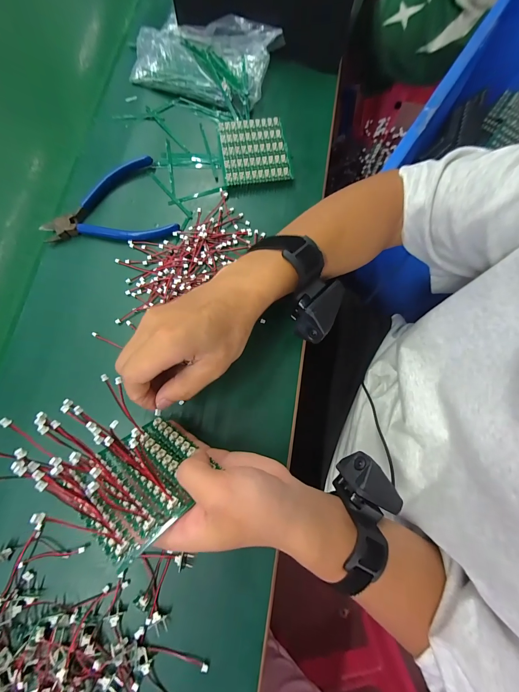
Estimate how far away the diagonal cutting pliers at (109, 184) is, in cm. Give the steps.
Edges: (40, 229), (179, 225)
Physical span across the line of sight: about 15.9 cm
Span in the image = sqrt((179 - 40)^2 + (229 - 225)^2) = 139 px
Focal length: about 280 px
Distance = focal length * physical span / span in the image = 280 * 15.9 / 139 = 32.0 cm
